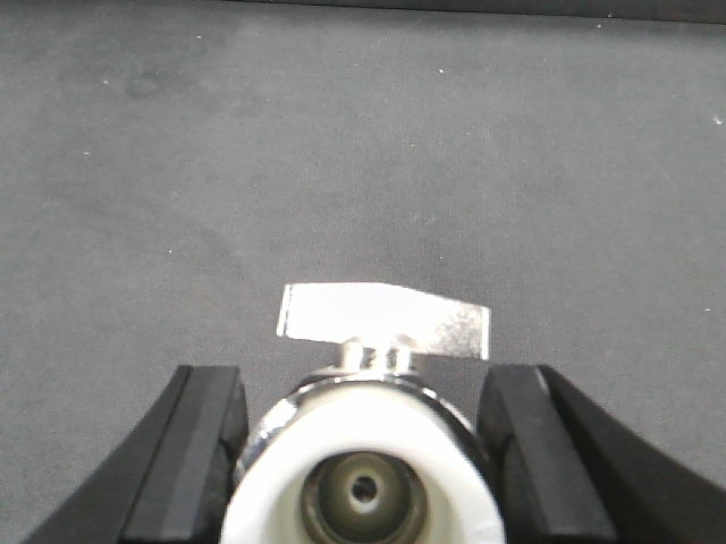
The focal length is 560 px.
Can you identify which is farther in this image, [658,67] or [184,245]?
[658,67]

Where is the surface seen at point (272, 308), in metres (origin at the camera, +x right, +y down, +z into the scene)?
(-0.082, 0.050, 0.518)

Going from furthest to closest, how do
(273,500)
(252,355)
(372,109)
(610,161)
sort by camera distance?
1. (372,109)
2. (610,161)
3. (252,355)
4. (273,500)

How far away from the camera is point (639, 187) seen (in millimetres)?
591

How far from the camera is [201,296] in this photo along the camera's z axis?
0.525 metres

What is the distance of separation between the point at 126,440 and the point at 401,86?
25.47 inches

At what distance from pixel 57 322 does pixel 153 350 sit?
9.6cm

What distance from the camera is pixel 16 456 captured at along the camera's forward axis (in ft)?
1.452

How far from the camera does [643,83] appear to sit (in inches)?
26.93

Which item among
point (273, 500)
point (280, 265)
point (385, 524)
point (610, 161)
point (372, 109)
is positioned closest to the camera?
point (273, 500)

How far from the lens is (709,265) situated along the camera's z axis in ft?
1.753

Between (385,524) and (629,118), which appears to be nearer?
(385,524)

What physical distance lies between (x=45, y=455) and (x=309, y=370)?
21.4 cm

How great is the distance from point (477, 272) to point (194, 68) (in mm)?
442

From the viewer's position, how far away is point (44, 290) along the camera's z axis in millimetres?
528

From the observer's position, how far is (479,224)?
1.863 ft

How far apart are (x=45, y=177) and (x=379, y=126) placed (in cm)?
36.8

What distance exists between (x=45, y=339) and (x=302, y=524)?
472mm

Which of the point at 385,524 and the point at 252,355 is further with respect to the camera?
the point at 252,355

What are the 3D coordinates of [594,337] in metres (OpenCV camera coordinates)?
(0.204, 0.073, 0.495)

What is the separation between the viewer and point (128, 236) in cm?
56.3

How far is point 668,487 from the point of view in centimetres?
7.4

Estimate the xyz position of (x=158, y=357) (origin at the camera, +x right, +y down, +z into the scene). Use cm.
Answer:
(-17.7, 9.0, 49.0)
